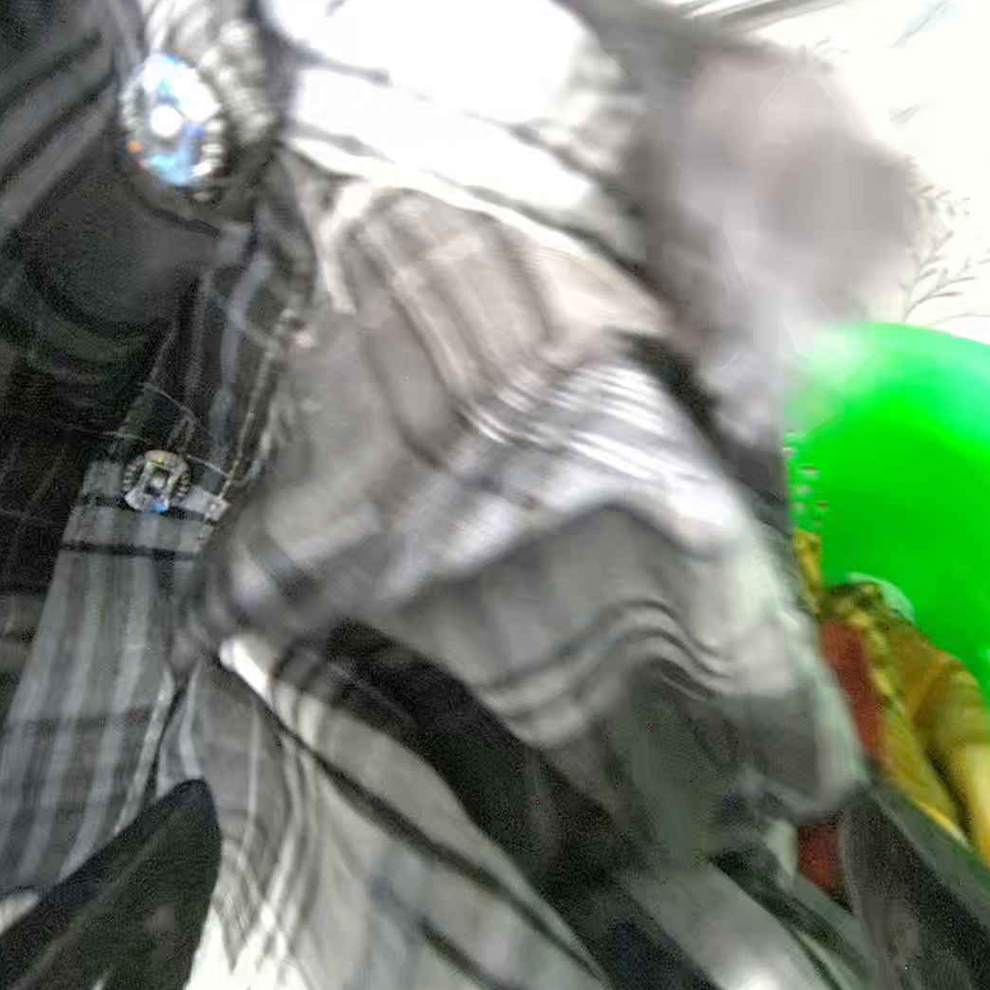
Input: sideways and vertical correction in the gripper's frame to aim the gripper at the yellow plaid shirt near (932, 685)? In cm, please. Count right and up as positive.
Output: (11.1, -4.9)
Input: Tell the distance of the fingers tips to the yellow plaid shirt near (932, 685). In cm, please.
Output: 14.3
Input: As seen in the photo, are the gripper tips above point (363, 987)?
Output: yes
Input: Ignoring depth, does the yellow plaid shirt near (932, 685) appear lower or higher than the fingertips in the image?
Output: higher
